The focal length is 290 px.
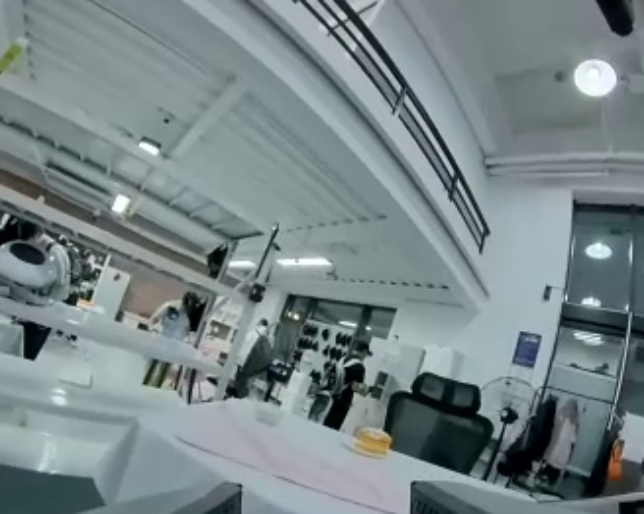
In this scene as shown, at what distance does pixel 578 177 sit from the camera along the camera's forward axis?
12.415 ft

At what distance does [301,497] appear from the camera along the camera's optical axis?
40.3 cm

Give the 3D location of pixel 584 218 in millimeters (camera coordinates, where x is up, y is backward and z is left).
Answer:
(815, -3752, -3956)

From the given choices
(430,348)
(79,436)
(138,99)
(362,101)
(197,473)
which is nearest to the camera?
(197,473)

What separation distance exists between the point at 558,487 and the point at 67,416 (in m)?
4.589

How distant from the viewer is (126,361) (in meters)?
3.405

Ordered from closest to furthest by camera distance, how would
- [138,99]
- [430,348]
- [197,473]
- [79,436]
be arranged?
[197,473] < [79,436] < [138,99] < [430,348]

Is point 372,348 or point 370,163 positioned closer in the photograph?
point 370,163

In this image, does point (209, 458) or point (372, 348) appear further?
point (372, 348)

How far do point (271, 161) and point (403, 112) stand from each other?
1.392 meters

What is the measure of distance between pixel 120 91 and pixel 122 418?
2.894 m

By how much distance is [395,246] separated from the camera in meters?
3.785

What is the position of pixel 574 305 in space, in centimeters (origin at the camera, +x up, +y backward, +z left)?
(-46.0, -325.1, -340.5)

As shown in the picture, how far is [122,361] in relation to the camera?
11.244 feet

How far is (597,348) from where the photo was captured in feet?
9.257

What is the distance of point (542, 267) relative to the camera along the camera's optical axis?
3.677m

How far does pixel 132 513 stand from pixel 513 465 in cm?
405.7

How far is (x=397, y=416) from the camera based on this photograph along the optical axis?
1296mm

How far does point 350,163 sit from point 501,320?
3089 millimetres

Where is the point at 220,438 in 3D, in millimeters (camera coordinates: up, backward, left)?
(-396, -557, 233)

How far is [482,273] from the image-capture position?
3648 millimetres

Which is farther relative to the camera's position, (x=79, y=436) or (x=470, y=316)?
(x=470, y=316)

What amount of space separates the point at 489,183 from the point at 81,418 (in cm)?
595.1
